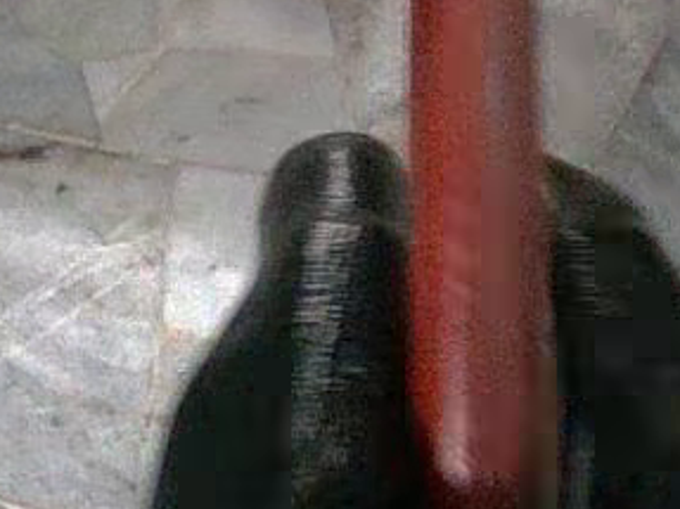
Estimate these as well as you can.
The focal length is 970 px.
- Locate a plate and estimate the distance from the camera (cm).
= not found
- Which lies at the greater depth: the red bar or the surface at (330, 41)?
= surface at (330, 41)
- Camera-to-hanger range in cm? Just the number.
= no hanger in this image
